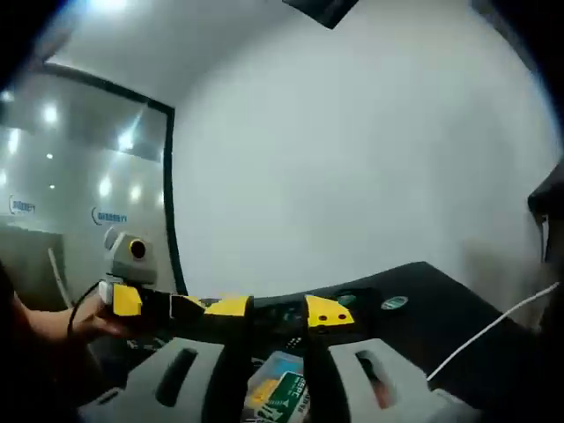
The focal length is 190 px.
[INFO] depth order the point at (300, 102) vs the point at (163, 207) - farther: point at (163, 207)
[INFO] range to the point at (399, 255) (meters): 0.527
[INFO] range to the point at (315, 304) (meters): 0.094
[INFO] camera-nearest of the point at (280, 122) and the point at (220, 103): point at (280, 122)
[INFO] camera-to-point at (319, 180) distance (meters): 0.678
